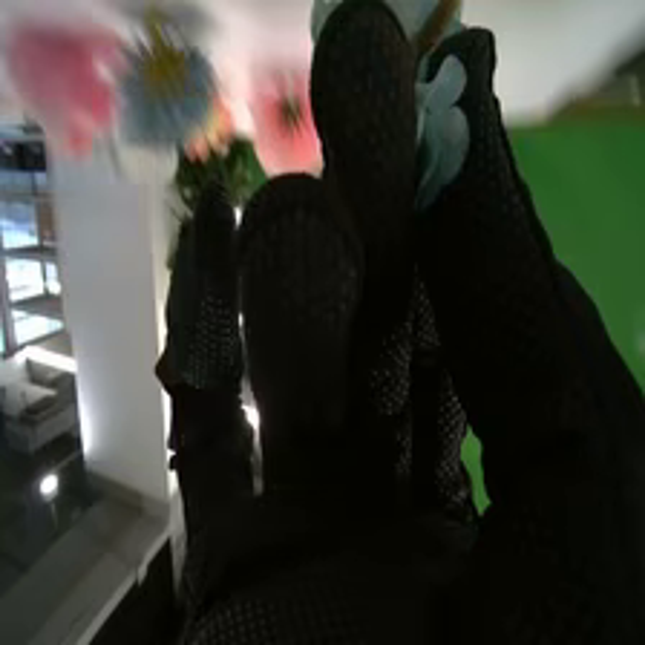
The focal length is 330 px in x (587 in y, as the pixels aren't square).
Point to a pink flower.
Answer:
[289, 122]

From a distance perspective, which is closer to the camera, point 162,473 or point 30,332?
point 162,473

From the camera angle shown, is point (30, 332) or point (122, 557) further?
point (30, 332)

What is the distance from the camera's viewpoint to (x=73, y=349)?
10.128 ft

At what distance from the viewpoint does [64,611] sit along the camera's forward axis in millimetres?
2496

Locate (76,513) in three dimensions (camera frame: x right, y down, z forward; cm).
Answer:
(-240.0, 104.8, 309.9)

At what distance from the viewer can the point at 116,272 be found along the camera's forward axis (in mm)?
2827

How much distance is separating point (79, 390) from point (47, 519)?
727mm

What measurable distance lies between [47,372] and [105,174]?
260.2cm

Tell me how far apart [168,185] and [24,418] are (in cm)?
273.2

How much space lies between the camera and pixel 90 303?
2.951 m

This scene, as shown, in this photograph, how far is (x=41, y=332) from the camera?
13.654 feet

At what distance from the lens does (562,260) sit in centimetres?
104.6

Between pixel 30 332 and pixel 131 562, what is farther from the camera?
pixel 30 332

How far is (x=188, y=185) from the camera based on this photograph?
2.836 metres

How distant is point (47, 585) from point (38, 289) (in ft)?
7.759

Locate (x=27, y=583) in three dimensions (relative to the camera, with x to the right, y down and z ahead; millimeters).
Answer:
(-2453, 1215, 2660)

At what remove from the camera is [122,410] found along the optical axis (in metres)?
3.020
